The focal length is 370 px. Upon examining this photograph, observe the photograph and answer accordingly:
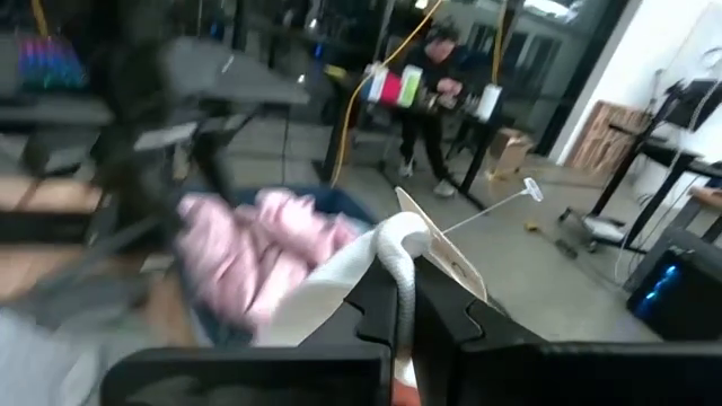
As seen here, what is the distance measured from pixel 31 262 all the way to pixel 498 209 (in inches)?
128.01

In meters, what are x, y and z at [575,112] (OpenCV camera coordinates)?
(2.513, -1.121, 4.384)

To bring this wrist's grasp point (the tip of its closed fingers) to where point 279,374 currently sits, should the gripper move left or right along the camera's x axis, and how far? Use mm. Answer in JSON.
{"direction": "left", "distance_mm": 19}

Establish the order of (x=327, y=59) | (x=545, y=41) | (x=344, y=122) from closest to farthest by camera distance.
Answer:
1. (x=344, y=122)
2. (x=327, y=59)
3. (x=545, y=41)

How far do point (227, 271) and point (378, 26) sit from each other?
3334 mm

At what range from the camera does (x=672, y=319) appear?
222.6cm

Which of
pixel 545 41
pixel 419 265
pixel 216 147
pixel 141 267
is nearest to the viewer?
pixel 419 265

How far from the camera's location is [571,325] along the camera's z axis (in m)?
2.125

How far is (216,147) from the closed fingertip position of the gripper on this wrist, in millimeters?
279

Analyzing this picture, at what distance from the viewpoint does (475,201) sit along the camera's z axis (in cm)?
327.9

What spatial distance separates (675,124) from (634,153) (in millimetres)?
342

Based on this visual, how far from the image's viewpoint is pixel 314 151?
3.204 m

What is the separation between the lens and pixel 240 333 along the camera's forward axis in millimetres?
361

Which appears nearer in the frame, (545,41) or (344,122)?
(344,122)

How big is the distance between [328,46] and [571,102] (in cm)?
300.4

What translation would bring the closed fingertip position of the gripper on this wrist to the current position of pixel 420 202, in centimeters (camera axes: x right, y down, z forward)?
(41.2, -3.8, 285.3)

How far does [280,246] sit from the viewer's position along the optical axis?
1.464ft

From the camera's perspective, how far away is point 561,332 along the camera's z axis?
204.6 centimetres

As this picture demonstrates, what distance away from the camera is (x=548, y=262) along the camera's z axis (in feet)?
8.900

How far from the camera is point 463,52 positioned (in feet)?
11.449

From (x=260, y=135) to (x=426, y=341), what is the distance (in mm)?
3334

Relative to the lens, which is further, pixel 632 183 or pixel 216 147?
pixel 632 183

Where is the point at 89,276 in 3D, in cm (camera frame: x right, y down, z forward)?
(-37.4, 9.7, 48.5)

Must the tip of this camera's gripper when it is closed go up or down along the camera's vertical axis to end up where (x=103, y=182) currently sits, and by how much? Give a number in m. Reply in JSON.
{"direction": "up", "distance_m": 0.036}

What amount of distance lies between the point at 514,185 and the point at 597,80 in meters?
1.642

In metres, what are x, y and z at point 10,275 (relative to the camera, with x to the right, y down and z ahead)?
(-0.458, 0.091, 0.463)
